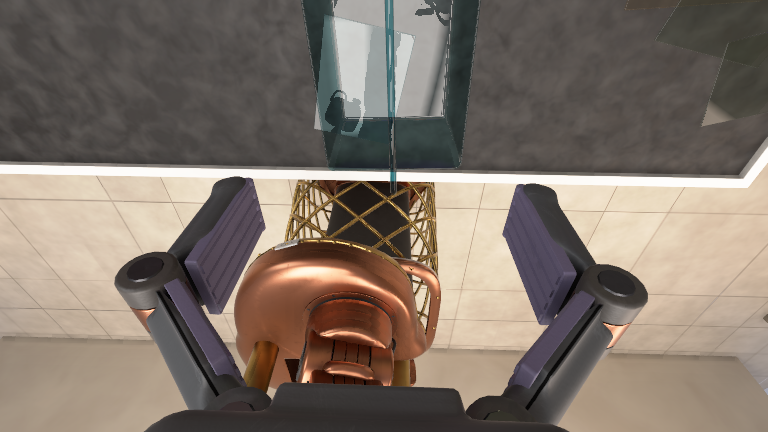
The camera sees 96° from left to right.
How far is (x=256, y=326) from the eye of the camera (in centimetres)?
68.8

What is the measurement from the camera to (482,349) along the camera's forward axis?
2.46 m

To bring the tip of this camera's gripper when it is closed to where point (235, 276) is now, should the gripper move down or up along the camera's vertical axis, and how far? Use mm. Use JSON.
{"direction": "down", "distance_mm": 24}

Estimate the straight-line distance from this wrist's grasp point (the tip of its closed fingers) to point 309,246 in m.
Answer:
0.50

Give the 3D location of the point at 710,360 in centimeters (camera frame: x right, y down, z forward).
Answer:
(224.6, 99.4, 240.3)

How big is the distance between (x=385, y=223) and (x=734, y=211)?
1736 millimetres

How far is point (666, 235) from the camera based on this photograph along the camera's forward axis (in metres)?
1.76

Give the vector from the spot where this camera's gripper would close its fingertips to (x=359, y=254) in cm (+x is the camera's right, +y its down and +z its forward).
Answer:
(-4.3, 7.3, 48.5)

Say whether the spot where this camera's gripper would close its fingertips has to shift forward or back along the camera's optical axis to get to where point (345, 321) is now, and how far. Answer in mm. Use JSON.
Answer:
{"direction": "forward", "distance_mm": 441}

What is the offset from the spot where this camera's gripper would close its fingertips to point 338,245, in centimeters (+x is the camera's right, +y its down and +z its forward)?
(-8.1, 5.7, 48.6)

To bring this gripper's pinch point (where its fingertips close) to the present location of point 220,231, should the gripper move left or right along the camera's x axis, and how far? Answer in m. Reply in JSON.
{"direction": "left", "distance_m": 0.050}

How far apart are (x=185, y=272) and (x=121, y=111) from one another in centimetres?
74.8

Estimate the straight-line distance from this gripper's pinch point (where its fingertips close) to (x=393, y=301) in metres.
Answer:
0.52

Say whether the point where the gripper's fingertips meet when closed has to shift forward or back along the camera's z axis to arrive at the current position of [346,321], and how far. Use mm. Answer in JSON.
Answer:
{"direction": "forward", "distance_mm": 442}

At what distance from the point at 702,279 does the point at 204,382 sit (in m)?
2.64

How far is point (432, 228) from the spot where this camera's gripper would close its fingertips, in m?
0.73

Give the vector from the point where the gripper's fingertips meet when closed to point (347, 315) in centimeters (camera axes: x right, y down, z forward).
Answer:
(-6.1, 17.1, 45.0)

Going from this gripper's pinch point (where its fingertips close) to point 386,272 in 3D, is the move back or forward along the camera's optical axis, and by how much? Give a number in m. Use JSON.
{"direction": "forward", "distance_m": 0.494}

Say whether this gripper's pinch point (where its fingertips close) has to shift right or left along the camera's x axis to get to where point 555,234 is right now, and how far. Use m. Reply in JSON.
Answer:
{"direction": "right", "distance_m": 0.051}

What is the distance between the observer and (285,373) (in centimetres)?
80.1
